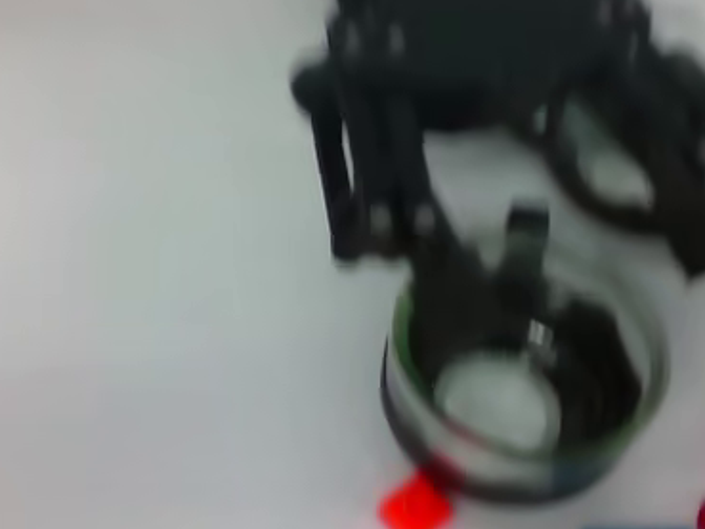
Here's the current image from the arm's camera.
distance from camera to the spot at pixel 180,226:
38.6cm
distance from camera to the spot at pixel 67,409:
34.6cm
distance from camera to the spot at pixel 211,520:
32.9cm
